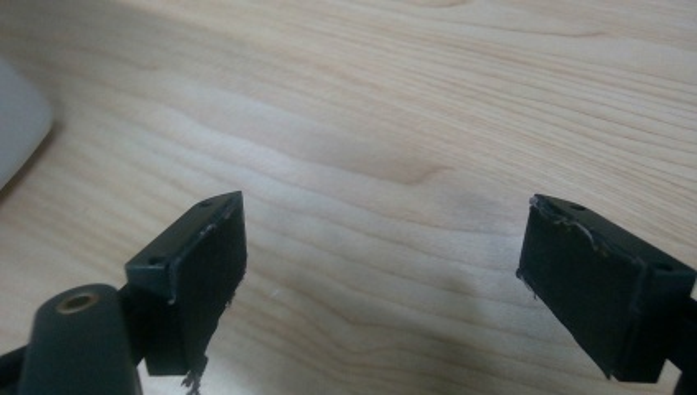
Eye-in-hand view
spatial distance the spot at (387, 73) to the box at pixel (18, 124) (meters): 0.142
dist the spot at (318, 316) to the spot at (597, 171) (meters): 0.119
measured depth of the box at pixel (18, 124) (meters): 0.128
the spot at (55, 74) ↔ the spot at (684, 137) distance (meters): 0.270
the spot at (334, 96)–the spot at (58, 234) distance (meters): 0.117
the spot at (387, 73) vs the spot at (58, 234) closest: spot at (58, 234)
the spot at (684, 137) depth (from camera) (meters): 0.143
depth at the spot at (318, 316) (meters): 0.117
